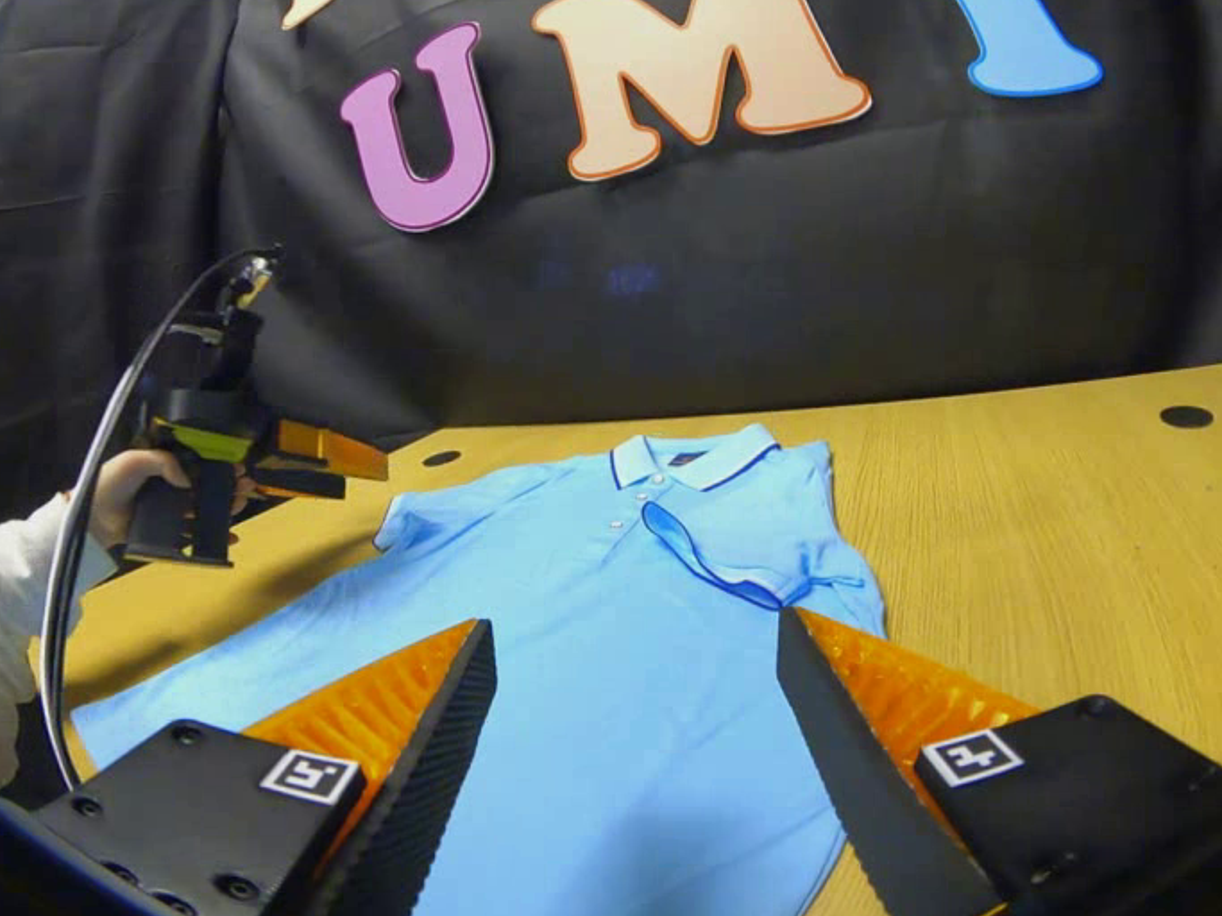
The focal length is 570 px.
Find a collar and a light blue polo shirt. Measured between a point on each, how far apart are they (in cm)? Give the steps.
Collar: pixel (745, 446), depth ≈ 53.5 cm
Light blue polo shirt: pixel (650, 634), depth ≈ 29.6 cm
Offset across the image ≈ 13.4 cm
Depth offset = 53.5 - 29.6 = 23.9 cm
Total distance = √(offset across the image² + depth offset²) = √(13.4² + 23.9²) = 27.4 cm
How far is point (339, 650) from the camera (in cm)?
30.3
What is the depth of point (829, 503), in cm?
39.4
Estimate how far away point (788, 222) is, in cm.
58.8
